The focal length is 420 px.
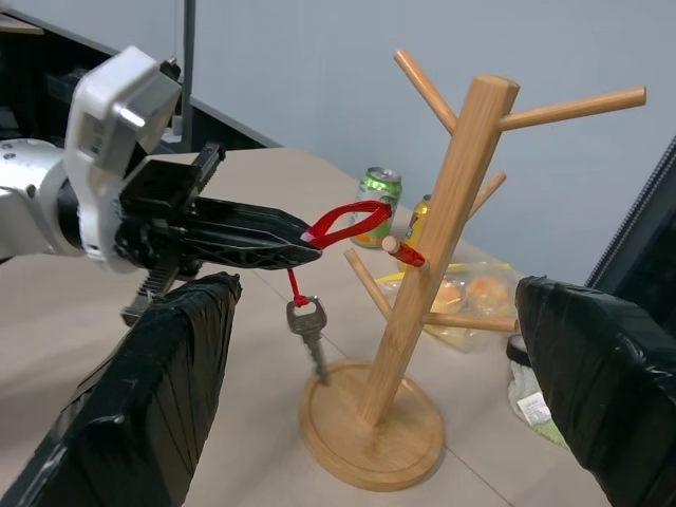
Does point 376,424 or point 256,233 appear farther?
point 376,424

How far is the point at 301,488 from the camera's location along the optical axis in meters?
0.306

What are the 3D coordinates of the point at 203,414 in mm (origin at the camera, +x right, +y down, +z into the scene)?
(-25, 31, 80)

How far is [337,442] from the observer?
1.085 ft

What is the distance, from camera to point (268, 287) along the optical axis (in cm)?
49.5

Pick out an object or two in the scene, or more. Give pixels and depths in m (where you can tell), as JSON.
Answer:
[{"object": "red keychain", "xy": [349, 219]}, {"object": "short red-tipped peg", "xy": [404, 251], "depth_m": 0.241}]

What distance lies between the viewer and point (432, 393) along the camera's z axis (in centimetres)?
41.1

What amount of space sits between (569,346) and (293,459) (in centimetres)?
29.5

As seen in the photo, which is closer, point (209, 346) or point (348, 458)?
point (209, 346)

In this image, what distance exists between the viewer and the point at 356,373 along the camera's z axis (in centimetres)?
39.5

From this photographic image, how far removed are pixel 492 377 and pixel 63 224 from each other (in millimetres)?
421

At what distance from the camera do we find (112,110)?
0.171 meters

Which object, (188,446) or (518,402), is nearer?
(188,446)

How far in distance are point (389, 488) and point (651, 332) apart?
0.982 feet

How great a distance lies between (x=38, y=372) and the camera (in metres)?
0.334

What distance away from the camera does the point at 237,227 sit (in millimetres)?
222

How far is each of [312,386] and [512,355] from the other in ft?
0.778

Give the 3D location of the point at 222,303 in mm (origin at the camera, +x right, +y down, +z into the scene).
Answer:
(-24, 12, 94)
